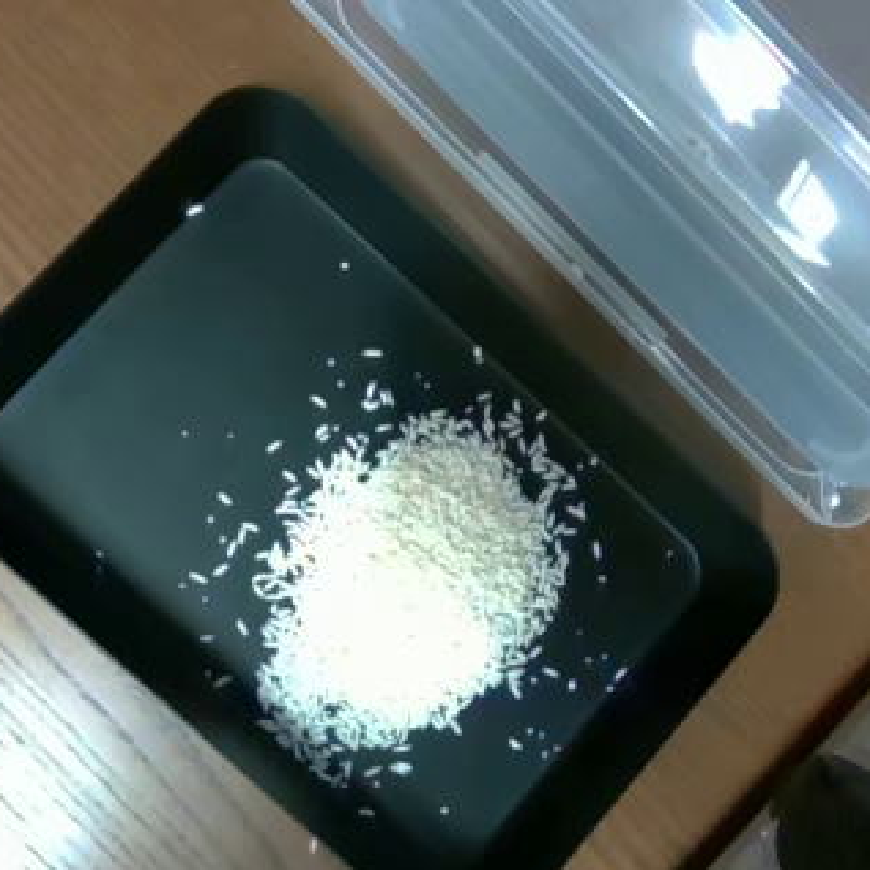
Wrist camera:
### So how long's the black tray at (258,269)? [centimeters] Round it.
approximately 29 cm

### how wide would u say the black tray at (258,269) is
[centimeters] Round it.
approximately 20 cm

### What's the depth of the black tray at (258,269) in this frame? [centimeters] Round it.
approximately 35 cm

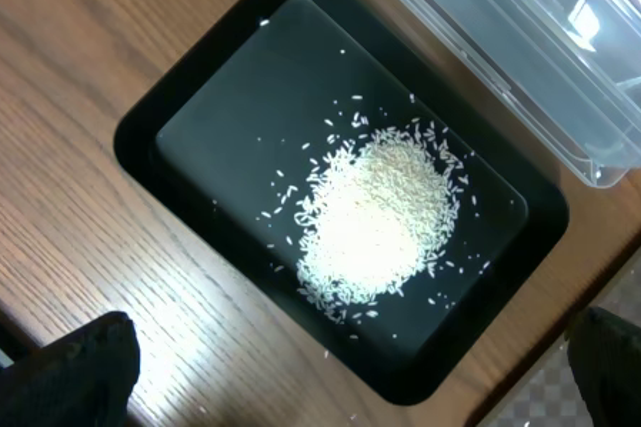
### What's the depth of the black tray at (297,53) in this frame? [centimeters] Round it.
approximately 35 cm

